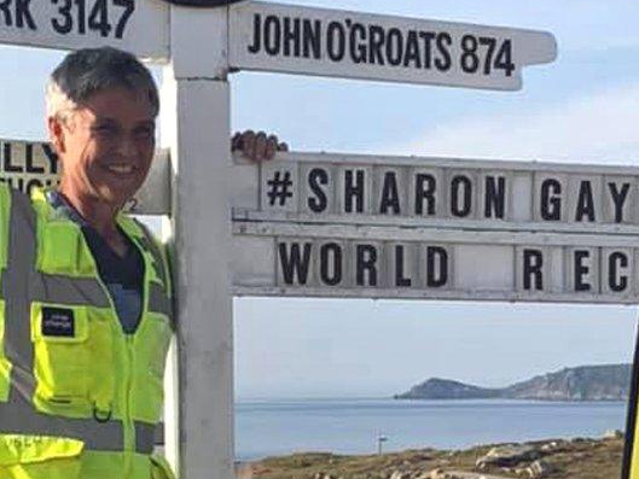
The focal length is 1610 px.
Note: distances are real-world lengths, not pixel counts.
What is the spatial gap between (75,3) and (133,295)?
89 cm

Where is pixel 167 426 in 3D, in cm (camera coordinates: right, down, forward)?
(-37, 46, 393)

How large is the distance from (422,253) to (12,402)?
1.34 metres

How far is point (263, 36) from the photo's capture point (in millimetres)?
3978

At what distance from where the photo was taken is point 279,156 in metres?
3.94

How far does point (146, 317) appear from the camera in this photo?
329 centimetres

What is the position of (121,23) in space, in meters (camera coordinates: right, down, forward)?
(-0.48, -0.52, 3.87)

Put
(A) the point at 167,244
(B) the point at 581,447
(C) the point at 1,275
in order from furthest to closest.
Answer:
1. (B) the point at 581,447
2. (A) the point at 167,244
3. (C) the point at 1,275

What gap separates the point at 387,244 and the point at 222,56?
24.6 inches

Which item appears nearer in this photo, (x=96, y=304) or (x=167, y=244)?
(x=96, y=304)

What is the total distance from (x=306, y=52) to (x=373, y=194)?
0.40 meters

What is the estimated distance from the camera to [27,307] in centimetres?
312

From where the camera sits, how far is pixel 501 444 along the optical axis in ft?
62.8

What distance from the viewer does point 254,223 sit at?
3895mm

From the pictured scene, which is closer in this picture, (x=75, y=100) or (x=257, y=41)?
(x=75, y=100)

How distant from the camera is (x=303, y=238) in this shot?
13.0 ft

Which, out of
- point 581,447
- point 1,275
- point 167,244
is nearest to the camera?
point 1,275

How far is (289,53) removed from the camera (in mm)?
4012

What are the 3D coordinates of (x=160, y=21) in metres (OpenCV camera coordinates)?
(-0.39, -0.53, 3.90)

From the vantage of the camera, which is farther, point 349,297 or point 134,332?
point 349,297

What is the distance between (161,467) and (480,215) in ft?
4.03

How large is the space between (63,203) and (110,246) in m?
0.14

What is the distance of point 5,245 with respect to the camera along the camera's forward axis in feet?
10.3
